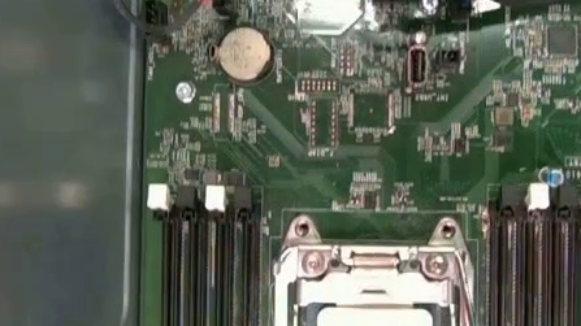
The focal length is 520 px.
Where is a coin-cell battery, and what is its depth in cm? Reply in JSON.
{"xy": [246, 53], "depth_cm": 19.7}
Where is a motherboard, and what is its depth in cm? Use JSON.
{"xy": [367, 114], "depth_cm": 20.2}
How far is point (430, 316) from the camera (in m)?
0.193
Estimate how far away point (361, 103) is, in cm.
20.2
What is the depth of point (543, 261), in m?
0.195
